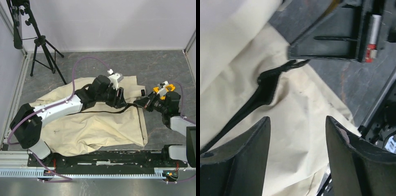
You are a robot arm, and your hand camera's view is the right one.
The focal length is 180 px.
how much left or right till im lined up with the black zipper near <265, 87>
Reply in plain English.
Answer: Approximately 4.5 centimetres to the left.
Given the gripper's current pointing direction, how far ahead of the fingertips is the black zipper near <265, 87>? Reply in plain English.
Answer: About 8.6 centimetres, forward only.
